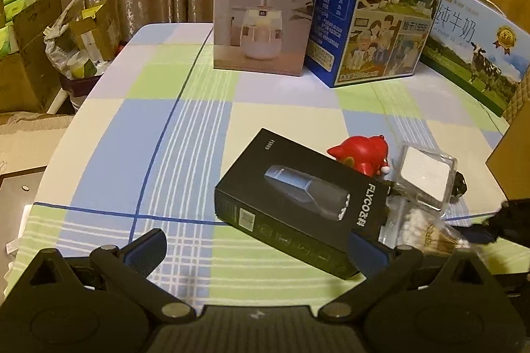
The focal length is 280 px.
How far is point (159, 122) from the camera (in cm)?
30.4
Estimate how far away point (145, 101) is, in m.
0.33
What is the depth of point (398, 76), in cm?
43.6
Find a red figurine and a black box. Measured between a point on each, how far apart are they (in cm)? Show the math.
Red figurine: at (366, 154), depth ≈ 24.6 cm
Black box: at (286, 194), depth ≈ 20.3 cm
Difference in the image plane ≈ 8.7 cm
Depth difference = 24.6 - 20.3 = 4.3 cm
Distance = sqrt(difference in the image plane^2 + depth difference^2) = sqrt(8.7^2 + 4.3^2) = 9.7 cm
